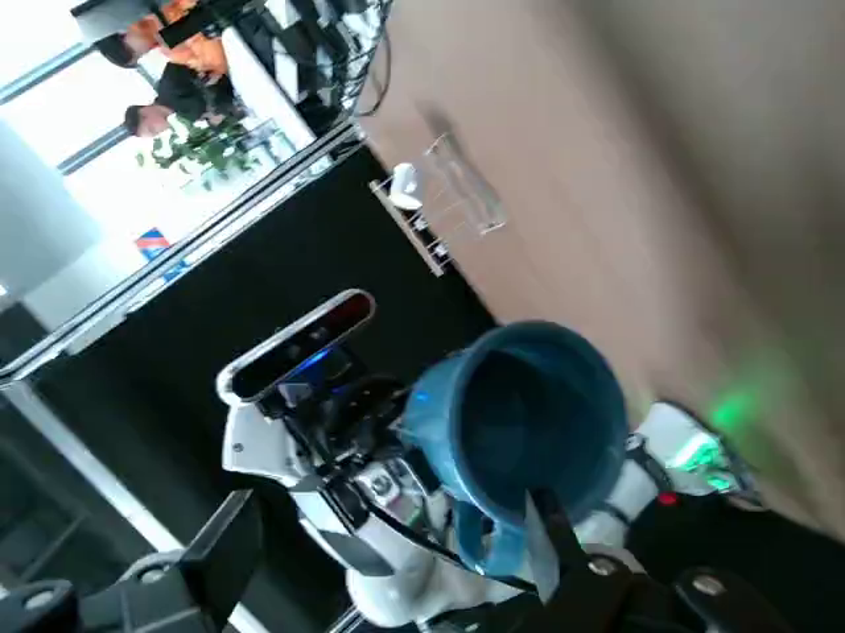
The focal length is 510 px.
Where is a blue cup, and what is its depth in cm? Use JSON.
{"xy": [515, 416], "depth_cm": 23.5}
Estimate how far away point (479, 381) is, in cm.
23.4
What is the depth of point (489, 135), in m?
0.93
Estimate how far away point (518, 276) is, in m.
1.27
